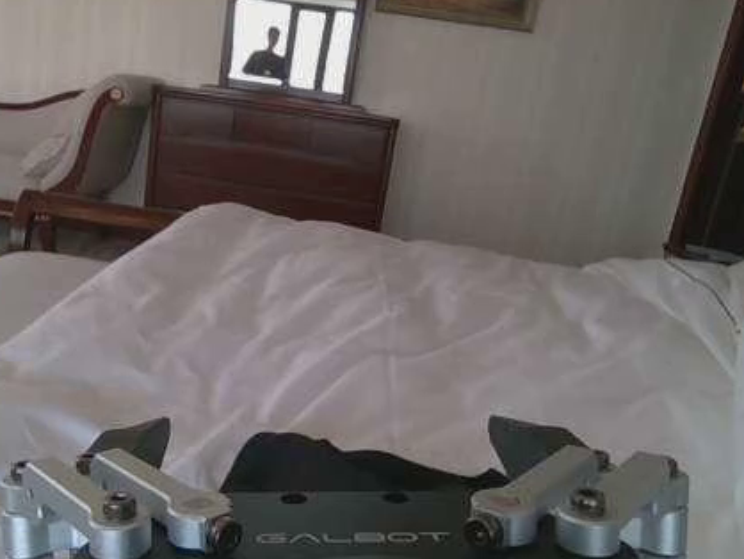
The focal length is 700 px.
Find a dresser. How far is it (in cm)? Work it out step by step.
Pixel: (299, 159)
Edges: (149, 144), (389, 168)
Apparent size = √((389 − 149)² + (168 − 144)²) = 241 px
Actual size ≈ 111.5 cm
Depth = focal length × actual size / apparent size = 700 × 111.5 / 241 = 323.9 cm
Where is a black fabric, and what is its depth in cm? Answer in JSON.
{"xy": [276, 461], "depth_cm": 60.0}
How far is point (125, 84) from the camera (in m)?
3.012
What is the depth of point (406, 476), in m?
0.645
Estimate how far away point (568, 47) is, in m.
3.469
